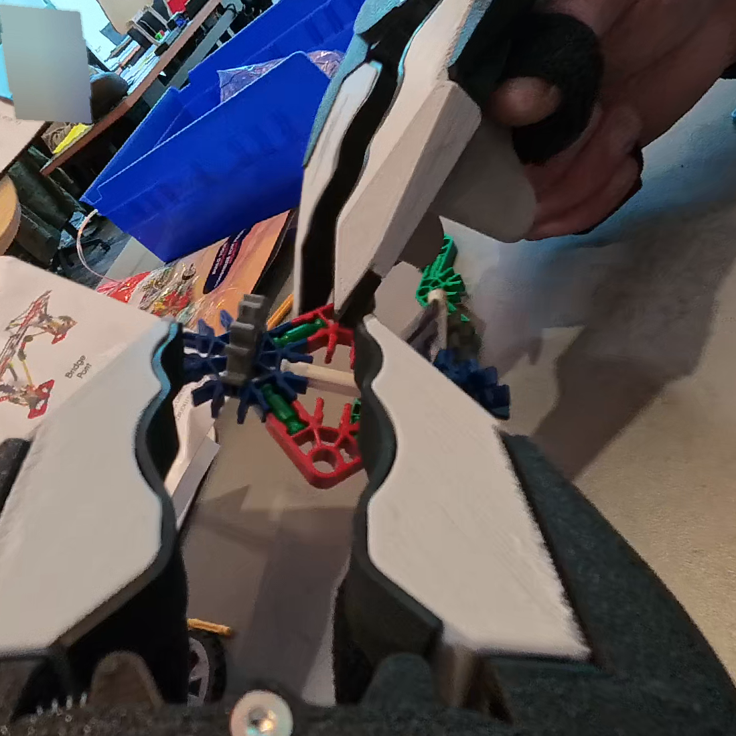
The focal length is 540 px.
Say whether the spot at pixel (612, 503) sits closer to the lens than the spot at pixel (462, 23) does. Return a boolean.
false
what is distance of the spot at pixel (468, 245) to the camera
[inches]
approx. 12.0 inches
Would the spot at pixel (111, 568) be more than 1.2 inches from the camera in this shot? Return a boolean.
true
Now find how far the spot at pixel (111, 568) is from the spot at pixel (612, 503). [inches]
approx. 6.4 inches
So how far away from us is the spot at pixel (27, 347) in this picture, in inches?
approx. 6.8 inches
How much is the distance from the spot at pixel (118, 335) to the spot at pixel (462, 23), in inches?
approx. 5.6 inches
